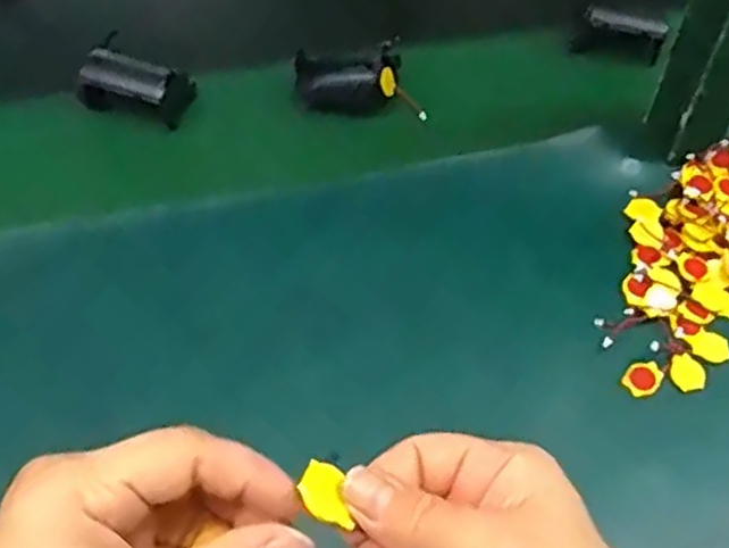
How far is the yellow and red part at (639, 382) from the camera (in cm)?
49.1
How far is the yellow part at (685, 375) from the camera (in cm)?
49.7
